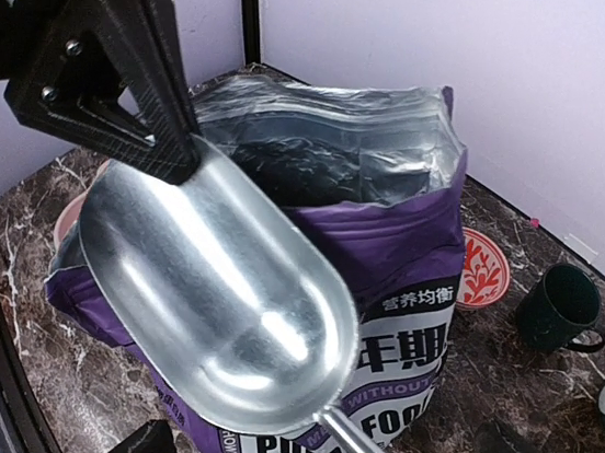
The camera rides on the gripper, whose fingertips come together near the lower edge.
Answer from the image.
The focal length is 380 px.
Side offset from my fingertips to the dark mug at (570, 301) in millimeters? Answer in JSON. Positive means right. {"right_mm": 315}
Where does the metal scoop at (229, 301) sit laterally compared with the fingertips in millimeters? Answer in JSON. Count right as positive. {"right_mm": -29}
Break down the path from the hand to the bag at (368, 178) into its three gripper-frame parts. I need it in millimeters. Answer in JSON. Use signs: + is right and up and forward. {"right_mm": 25, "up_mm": 37, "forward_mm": 142}
how far is the metal scoop off the gripper line vertically in the hand cam
I need it in millimeters. Answer in JSON. Positive means up. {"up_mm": 26}
